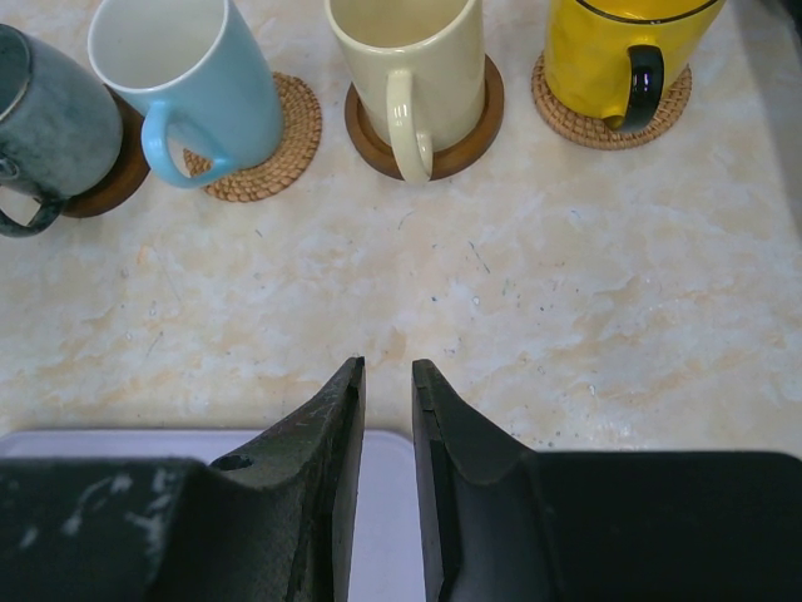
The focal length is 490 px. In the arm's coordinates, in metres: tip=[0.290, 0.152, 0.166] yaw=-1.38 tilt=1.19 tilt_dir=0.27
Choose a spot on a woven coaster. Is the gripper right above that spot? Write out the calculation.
Woven coaster: at (257, 182)
Where the gripper would land: (441, 416)
Gap right in the picture ≈ -0.124 m
Gap up in the picture ≈ 0.161 m
Picture right, in the arm's axes = (cos(yaw), sin(yaw)) = (cos(-1.38), sin(-1.38)) = (0.190, -0.982)
Picture up, in the arm's axes = (-sin(yaw), cos(yaw)) = (0.982, 0.190)
Move = gap right · picture right + gap up · picture up = -0.124 · (0.190, -0.982) + 0.161 · (0.982, 0.190) = (0.135, 0.152) m
Target = tip + move = (0.290, 0.152) + (0.135, 0.152) = (0.425, 0.304) m
Length of the move = √(0.135² + 0.152²) = 0.203 m
Lined up (within 0.02 m)? 0.203 ≥ 0.02, so no
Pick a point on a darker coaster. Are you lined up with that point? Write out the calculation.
Darker coaster: at (129, 172)
Where the gripper would land: (441, 416)
Gap right in the picture ≈ -0.223 m
Gap up in the picture ≈ 0.178 m
Picture right, in the arm's axes = (cos(yaw), sin(yaw)) = (cos(-1.38), sin(-1.38)) = (0.190, -0.982)
Picture up, in the arm's axes = (-sin(yaw), cos(yaw)) = (0.982, 0.190)
Move = gap right · picture right + gap up · picture up = -0.223 · (0.190, -0.982) + 0.178 · (0.982, 0.190) = (0.132, 0.253) m
Target = tip + move = (0.290, 0.152) + (0.132, 0.253) = (0.422, 0.405) m
Length of the move = √(0.132² + 0.253²) = 0.285 m
Lined up (within 0.02 m)? 0.285 ≥ 0.02, so no
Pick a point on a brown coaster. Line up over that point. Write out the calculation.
Brown coaster: at (453, 159)
Where the gripper would land: (441, 416)
Gap right in the picture ≈ 0.013 m
Gap up in the picture ≈ 0.161 m
Picture right, in the arm's axes = (cos(yaw), sin(yaw)) = (cos(-1.38), sin(-1.38)) = (0.190, -0.982)
Picture up, in the arm's axes = (-sin(yaw), cos(yaw)) = (0.982, 0.190)
Move = gap right · picture right + gap up · picture up = 0.013 · (0.190, -0.982) + 0.161 · (0.982, 0.190) = (0.161, 0.018) m
Target = tip + move = (0.290, 0.152) + (0.161, 0.018) = (0.451, 0.170) m
Length of the move = √(0.161² + 0.018²) = 0.162 m
Lined up before the move (within 0.02 m)? 0.162 ≥ 0.02, so no
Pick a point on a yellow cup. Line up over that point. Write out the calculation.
Yellow cup: at (617, 53)
Where the gripper would land: (441, 416)
Gap right in the picture ≈ 0.102 m
Gap up in the picture ≈ 0.171 m
Picture right, in the arm's axes = (cos(yaw), sin(yaw)) = (cos(-1.38), sin(-1.38)) = (0.190, -0.982)
Picture up, in the arm's axes = (-sin(yaw), cos(yaw)) = (0.982, 0.190)
Move = gap right · picture right + gap up · picture up = 0.102 · (0.190, -0.982) + 0.171 · (0.982, 0.190) = (0.187, -0.068) m
Target = tip + move = (0.290, 0.152) + (0.187, -0.068) = (0.477, 0.084) m
Length of the move = √(0.187² + (-0.068)²) = 0.199 m
Lined up before the move (within 0.02 m)? 0.199 ≥ 0.02, so no
